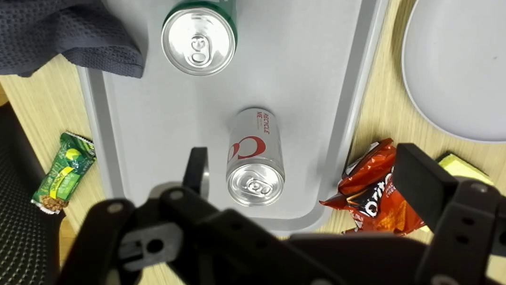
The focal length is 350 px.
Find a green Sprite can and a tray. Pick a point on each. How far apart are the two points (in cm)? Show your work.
Green Sprite can: at (198, 28), depth ≈ 24.6 cm
Tray: at (312, 1), depth ≈ 33.6 cm
Offset in the image plane ≈ 11.2 cm
Depth offset = 33.6 - 24.6 = 9.0 cm
Straight-line distance = √(offset in the image plane² + depth offset²) = √(11.2² + 9.0²) = 14.4 cm
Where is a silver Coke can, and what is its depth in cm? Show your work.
Location: (255, 164)
Opposite edges: (227, 156), (281, 156)
Size in pixels = 281 - 227 = 54 px
True size ≈ 5.2 cm
Distance from the camera = focal length · true size / size in pixels = 350 · 5.2 / 54 = 33.7 cm
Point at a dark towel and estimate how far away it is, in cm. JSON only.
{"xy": [17, 13], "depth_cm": 26.3}
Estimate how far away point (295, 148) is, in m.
0.428
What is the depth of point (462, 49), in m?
0.355
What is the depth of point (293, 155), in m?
0.435
